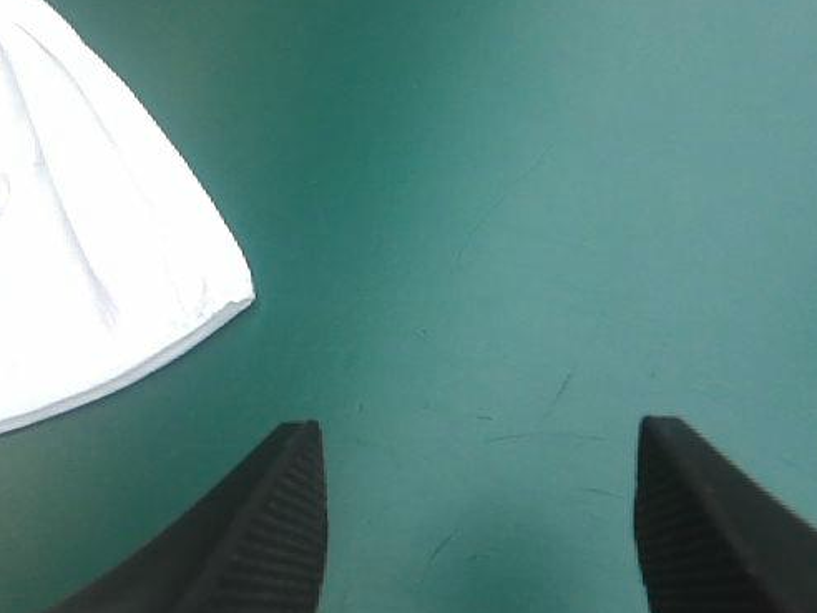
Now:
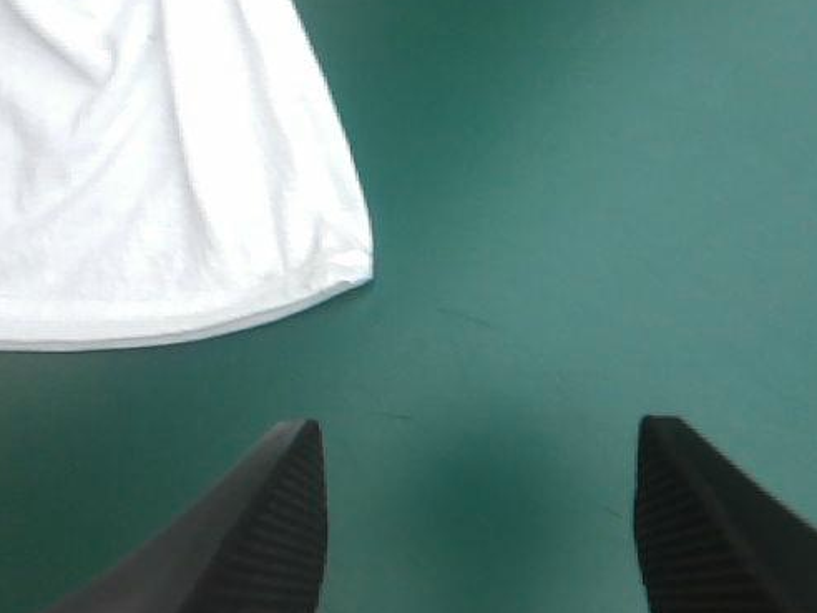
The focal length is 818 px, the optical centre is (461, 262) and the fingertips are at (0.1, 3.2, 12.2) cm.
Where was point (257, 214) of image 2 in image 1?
[150, 274]
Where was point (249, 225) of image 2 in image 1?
[146, 284]
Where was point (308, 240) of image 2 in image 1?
[198, 283]
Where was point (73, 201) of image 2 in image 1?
out of view
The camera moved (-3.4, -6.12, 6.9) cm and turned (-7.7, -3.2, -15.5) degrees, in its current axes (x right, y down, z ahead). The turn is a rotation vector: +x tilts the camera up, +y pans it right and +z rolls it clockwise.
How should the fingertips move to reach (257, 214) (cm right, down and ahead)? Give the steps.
In image 1: (150, 274)
Lens distortion: small
With the camera's turn undone = (150, 274) rotated by (7.7, 3.2, 15.5) degrees = (220, 88)
Parallax in y = 88 - 214 = -126 px
Pixels from centre = 88 - 262 = -174 px
Depth = (focal length · move down - pixels from centre · move ahead) / parallax = (818 · (-6.12) - (-174) · 6.9) / (-126) = (-5006.16 - (-1200.6)) / (-126) = -3805.56 / (-126) = 30.2 cm
Right of the camera = (x - centre x) · depth / focal length = (257 - 461) · 30.2 / 818 = -7.5 cm
Down from the camera = (y - centre y) · depth / focal length = (214 - 262) · 30.2 / 818 = -1.8 cm
From the fingertips = (right, down, depth) - fingertips = (-7.5, -1.8, 30.2) - (0.1, 3.2, 12.2) = (-7.6, -5.0, 18.0) cm
Is that point where the fingertips would close? no
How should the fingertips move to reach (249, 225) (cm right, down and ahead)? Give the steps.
In image 1: (146, 284)
Lens distortion: small
With the camera's turn undone = (146, 284) rotated by (7.7, 3.2, 15.5) degrees = (214, 97)
Parallax in y = 97 - 225 = -128 px
Pixels from centre = 97 - 262 = -165 px
Depth = (focal length · move down - pixels from centre · move ahead) / parallax = (818 · (-6.12) - (-165) · 6.9) / (-128) = (-5006.16 - (-1138.5)) / (-128) = -3867.66 / (-128) = 30.2 cm
Right of the camera = (x - centre x) · depth / focal length = (249 - 461) · 30.2 / 818 = -7.8 cm
Down from the camera = (y - centre y) · depth / focal length = (225 - 262) · 30.2 / 818 = -1.4 cm
From the fingertips = (right, down, depth) - fingertips = (-7.8, -1.4, 30.2) - (0.1, 3.2, 12.2) = (-7.9, -4.6, 18.0) cm
Is that point where the fingertips would close? no
